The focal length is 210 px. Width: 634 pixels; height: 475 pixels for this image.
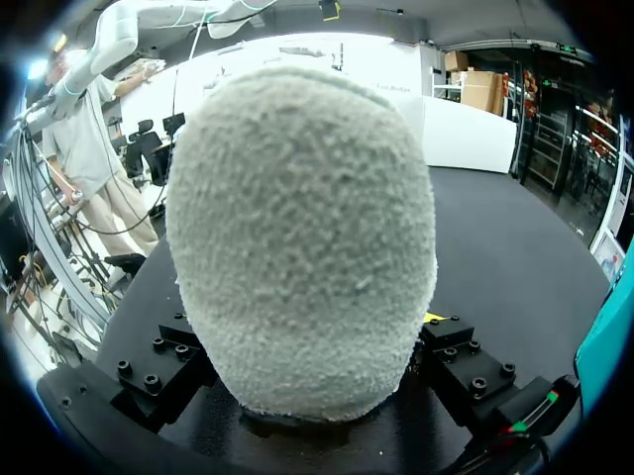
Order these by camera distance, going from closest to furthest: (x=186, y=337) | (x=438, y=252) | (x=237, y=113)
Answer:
(x=237, y=113)
(x=186, y=337)
(x=438, y=252)

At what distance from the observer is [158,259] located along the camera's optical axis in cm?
17.9

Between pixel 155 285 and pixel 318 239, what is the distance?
0.19 metres

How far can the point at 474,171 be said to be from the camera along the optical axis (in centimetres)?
35.8

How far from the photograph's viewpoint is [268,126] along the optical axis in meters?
0.04

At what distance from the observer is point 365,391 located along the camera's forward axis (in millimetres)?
50

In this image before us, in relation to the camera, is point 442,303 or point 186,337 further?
point 442,303

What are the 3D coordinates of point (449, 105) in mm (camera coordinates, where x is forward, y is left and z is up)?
(284, -248, 243)

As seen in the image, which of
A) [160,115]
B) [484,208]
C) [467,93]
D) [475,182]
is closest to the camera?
[484,208]

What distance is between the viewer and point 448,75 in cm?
300.2

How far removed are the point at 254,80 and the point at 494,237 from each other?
26.3 cm

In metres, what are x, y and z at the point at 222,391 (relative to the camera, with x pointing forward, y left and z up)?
(0.084, 0.054, -0.089)

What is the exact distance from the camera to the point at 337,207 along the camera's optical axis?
0.04m

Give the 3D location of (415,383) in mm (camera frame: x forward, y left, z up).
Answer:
(82, -52, -81)

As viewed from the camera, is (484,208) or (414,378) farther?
(484,208)

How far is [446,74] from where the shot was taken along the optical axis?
3.02 m

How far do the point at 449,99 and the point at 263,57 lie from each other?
410.8 centimetres

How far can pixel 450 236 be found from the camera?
18.6 centimetres

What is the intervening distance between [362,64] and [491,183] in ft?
14.58

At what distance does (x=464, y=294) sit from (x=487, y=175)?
39.2cm

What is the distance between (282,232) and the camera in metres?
0.04

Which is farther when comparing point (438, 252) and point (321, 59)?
point (321, 59)

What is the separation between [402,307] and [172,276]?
19.3 centimetres
